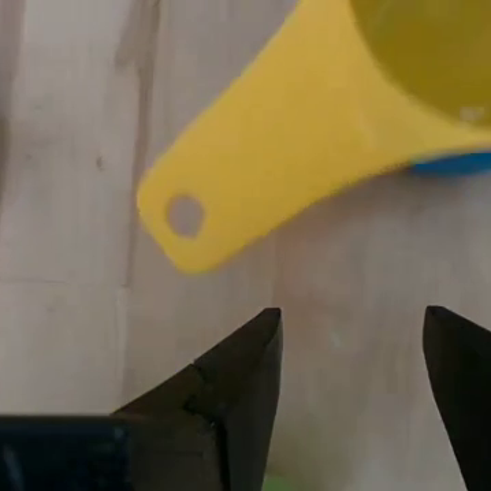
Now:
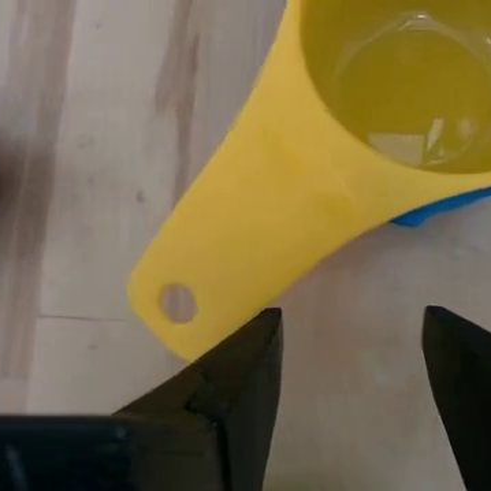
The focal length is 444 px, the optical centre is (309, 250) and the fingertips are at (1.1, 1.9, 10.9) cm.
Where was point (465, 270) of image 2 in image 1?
[425, 241]
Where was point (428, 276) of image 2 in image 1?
[389, 246]
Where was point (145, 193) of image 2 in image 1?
[105, 158]
